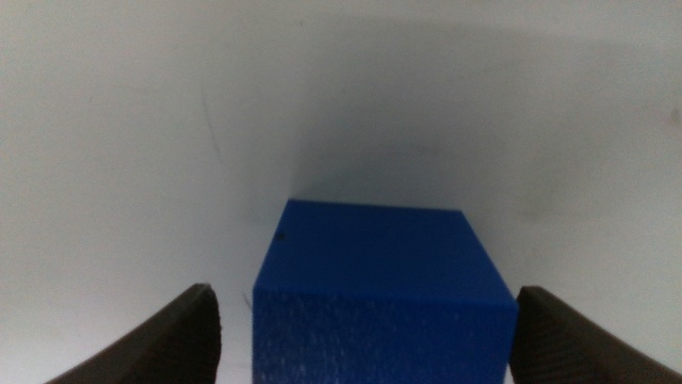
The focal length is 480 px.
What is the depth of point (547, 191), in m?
0.14
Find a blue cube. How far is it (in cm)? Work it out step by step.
Location: (383, 282)
Endpoints: (253, 292), (509, 292)
Size in the image = 509 - 253 = 256 px
Real size ≈ 5.4 cm
Depth = focal length · real size / size in the image = 480 · 5.4 / 256 = 10.1 cm
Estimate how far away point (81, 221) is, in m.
0.15
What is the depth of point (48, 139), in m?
0.14
